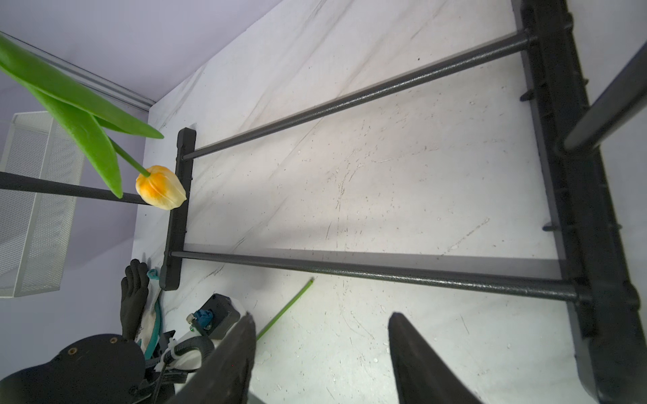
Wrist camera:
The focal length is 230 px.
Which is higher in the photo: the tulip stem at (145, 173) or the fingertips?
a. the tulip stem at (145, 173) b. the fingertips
a

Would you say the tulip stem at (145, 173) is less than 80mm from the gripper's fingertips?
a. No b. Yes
a

